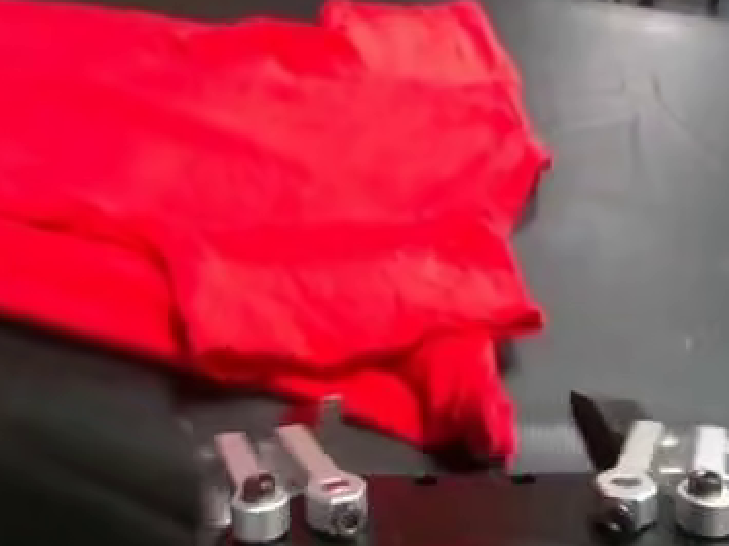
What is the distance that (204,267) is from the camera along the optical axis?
11.98 inches

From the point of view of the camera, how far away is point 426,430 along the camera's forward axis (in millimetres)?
274

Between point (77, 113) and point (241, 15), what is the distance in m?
0.213

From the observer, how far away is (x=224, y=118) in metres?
0.415

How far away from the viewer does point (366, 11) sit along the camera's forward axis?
0.529 meters

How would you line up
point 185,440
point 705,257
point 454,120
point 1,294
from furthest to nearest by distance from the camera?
point 454,120, point 705,257, point 1,294, point 185,440

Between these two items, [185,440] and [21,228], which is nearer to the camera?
[185,440]

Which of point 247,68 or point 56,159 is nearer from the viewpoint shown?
point 56,159

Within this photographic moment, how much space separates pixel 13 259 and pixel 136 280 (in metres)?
0.061

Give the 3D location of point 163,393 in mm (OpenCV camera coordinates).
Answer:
(-82, 49, 287)

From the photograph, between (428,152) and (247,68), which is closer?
(428,152)

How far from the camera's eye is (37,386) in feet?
0.951

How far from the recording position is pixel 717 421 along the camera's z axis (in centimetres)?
27.8

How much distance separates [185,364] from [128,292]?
0.045 meters

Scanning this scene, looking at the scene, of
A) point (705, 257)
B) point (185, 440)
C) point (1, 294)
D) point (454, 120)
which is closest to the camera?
point (185, 440)

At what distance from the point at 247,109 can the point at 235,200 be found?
0.306ft

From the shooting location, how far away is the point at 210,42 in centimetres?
49.1

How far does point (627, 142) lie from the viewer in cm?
44.4

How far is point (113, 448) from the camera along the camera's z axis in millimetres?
268

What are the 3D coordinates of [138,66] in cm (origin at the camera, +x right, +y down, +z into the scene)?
(-15.0, -13.8, 46.2)

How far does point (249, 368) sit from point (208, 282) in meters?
0.042

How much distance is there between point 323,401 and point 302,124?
197 mm

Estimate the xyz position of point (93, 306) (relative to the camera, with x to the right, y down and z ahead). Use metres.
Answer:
(-0.117, 0.014, 0.306)
